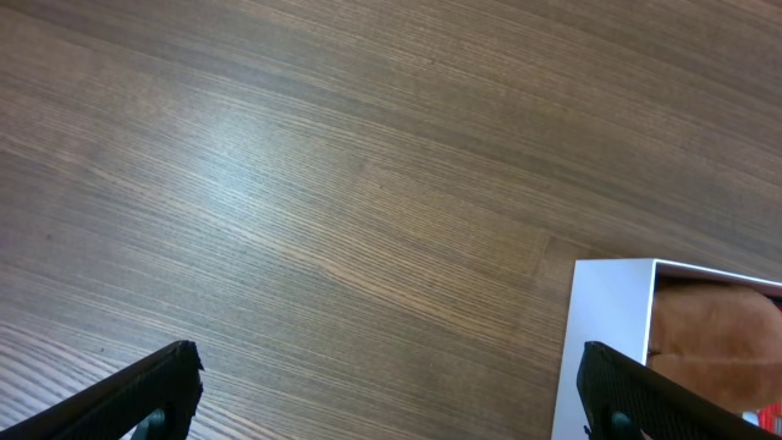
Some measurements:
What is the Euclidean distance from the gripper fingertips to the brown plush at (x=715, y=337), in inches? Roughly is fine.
10 inches.

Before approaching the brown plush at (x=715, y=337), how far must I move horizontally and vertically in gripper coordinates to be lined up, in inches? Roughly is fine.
Right by 8 inches; down by 4 inches.

